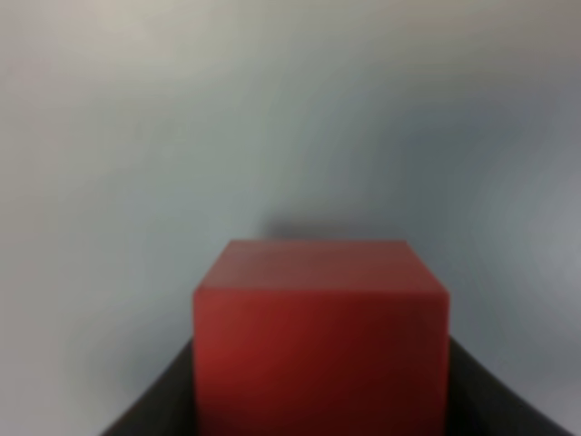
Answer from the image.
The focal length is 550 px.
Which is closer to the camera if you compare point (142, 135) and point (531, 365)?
point (142, 135)
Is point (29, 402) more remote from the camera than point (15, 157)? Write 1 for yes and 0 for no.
1
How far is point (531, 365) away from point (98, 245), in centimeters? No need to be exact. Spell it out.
fourteen centimetres
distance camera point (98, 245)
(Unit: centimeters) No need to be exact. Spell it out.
fifteen centimetres
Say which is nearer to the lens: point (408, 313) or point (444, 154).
point (408, 313)
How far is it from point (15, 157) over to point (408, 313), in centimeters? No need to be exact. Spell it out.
eleven centimetres
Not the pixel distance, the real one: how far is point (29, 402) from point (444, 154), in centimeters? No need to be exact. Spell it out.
fourteen centimetres
